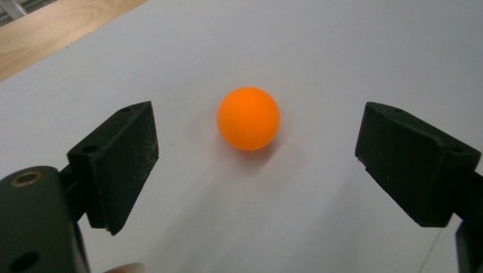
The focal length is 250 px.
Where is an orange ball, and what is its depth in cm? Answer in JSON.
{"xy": [248, 115], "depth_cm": 14.0}
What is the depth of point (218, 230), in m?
0.144
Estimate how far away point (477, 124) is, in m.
0.184
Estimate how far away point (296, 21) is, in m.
0.233
